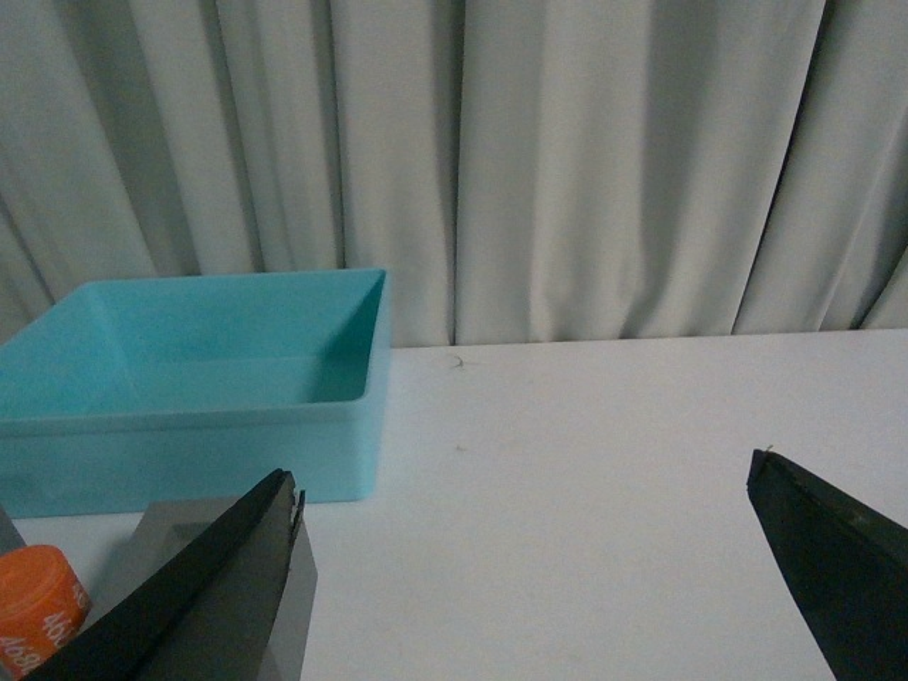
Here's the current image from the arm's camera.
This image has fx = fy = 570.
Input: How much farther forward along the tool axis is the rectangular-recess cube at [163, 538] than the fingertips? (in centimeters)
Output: 14 cm
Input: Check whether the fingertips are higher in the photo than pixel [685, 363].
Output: no
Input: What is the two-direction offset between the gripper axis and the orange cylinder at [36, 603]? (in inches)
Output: 9 in left; 7 in down
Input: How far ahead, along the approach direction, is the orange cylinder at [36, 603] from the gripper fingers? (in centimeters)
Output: 10 cm
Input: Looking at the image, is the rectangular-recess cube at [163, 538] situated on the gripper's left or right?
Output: left
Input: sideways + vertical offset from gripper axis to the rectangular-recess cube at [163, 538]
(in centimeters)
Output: 17 cm left; 18 cm down
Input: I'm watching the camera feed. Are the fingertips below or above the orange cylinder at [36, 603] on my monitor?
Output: above
